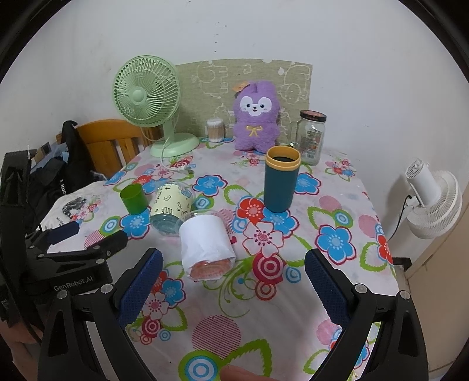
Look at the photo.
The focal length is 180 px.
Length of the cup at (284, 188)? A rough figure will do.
About 0.12m.
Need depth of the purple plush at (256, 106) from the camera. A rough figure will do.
About 0.46m.
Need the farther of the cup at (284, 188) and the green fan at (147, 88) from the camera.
The green fan.
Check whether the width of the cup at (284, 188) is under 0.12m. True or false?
True.
